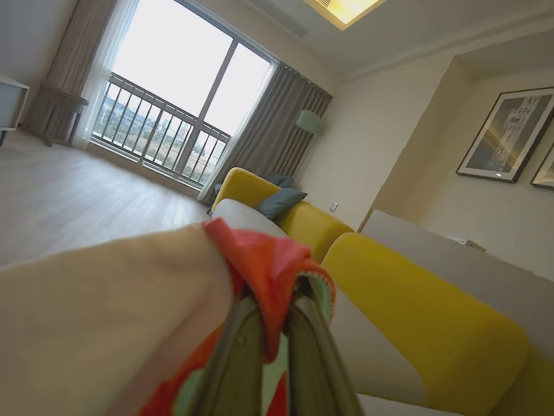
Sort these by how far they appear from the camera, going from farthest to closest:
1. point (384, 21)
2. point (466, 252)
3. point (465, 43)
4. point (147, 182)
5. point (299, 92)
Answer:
1. point (299, 92)
2. point (147, 182)
3. point (384, 21)
4. point (465, 43)
5. point (466, 252)

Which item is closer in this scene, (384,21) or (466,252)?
(466,252)

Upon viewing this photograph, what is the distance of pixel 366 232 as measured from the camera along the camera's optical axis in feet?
6.89

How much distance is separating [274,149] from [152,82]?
5.736ft

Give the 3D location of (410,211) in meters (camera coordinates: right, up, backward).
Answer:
(1.027, -0.029, -2.209)

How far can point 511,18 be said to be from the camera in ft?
5.72

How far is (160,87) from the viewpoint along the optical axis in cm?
357.1

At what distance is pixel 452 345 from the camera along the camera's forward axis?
97.2 cm

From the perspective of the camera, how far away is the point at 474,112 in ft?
6.85

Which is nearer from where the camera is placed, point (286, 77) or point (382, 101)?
point (382, 101)

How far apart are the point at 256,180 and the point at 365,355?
2.25 m

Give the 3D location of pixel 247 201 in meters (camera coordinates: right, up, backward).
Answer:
(-0.311, 0.063, -2.991)

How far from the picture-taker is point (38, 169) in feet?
6.85

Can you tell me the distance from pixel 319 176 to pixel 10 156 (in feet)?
9.04

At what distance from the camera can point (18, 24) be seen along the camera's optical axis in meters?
2.16

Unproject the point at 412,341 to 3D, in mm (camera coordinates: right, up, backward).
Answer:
(517, -511, -1090)

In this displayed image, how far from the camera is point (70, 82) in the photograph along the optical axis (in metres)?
2.91

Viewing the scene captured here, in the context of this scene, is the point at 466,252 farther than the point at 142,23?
No

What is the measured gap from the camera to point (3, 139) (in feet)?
7.04

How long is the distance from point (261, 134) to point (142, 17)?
198.5 centimetres

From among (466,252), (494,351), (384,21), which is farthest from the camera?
(384,21)

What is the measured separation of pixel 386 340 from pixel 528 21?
202.3cm

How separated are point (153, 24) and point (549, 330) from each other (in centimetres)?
435.9
